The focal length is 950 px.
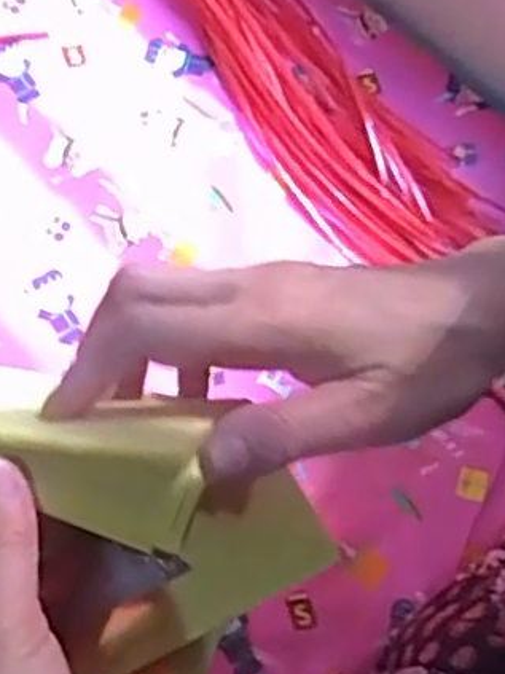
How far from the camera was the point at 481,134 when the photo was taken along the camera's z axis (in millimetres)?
742

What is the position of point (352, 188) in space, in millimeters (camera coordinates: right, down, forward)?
(70, -106, 718)

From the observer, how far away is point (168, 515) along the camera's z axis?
29.9cm

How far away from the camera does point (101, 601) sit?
1.132 ft

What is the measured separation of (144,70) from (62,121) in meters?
0.077

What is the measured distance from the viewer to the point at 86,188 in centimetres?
71.8

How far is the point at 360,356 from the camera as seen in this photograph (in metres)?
0.304

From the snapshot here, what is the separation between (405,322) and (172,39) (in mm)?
519

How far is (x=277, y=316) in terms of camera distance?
306 millimetres

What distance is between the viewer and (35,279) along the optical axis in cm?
68.8

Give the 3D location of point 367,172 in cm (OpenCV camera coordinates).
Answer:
(8.0, -11.7, 72.1)

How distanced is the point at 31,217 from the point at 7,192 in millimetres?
30

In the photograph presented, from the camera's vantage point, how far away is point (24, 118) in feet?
2.415

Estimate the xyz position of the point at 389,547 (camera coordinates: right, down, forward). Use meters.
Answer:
(0.088, 0.139, 0.633)

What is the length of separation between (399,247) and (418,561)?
0.728 ft

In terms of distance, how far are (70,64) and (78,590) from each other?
0.522 meters

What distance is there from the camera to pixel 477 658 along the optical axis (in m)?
0.434

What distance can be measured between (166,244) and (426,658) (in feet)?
1.192
